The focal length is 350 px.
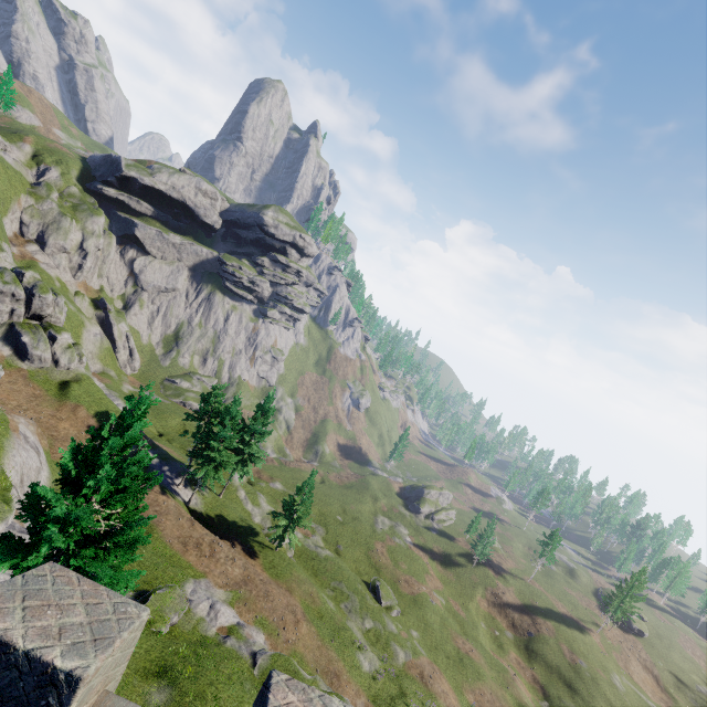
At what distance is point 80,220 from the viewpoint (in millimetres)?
61531

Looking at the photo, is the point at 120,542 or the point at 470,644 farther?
the point at 470,644

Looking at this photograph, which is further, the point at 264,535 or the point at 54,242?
the point at 54,242

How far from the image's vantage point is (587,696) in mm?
50031

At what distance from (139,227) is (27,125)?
39013 mm

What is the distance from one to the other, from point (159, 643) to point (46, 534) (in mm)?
16288

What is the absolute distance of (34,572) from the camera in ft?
12.8

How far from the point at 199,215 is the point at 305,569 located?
230 ft

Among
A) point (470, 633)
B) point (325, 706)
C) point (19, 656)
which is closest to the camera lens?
point (19, 656)

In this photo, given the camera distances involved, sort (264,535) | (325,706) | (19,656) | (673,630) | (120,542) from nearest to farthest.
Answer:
(19,656), (325,706), (120,542), (264,535), (673,630)

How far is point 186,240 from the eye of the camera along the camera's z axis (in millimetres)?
75188

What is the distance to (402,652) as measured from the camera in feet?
124

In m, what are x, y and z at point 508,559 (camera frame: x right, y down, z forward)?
(33.04, 43.86, 75.25)

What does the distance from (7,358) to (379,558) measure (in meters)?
54.3

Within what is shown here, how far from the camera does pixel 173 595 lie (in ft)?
77.2

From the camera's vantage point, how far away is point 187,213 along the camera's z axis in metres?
75.8

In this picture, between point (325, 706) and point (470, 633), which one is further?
point (470, 633)

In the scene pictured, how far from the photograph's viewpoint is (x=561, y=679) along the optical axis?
51969 mm

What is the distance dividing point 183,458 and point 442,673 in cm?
4004

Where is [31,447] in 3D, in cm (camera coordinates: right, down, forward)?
(-2395, 703, 2630)

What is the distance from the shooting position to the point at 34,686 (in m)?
3.01

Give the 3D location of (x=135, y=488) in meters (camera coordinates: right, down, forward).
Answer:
(-7.75, 4.81, 12.56)

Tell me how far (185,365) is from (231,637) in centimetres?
5711
